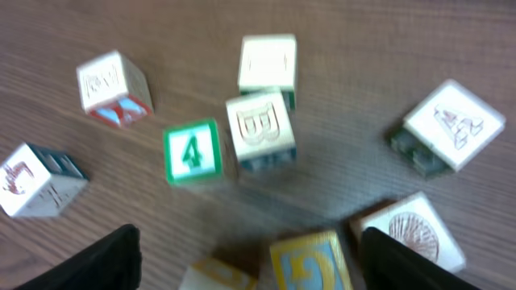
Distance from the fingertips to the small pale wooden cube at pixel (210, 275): 0.037 meters.
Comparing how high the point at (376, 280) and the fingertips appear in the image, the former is lower.
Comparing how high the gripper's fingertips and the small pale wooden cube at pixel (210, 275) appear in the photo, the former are higher.
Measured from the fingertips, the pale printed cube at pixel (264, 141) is 0.048 meters away.
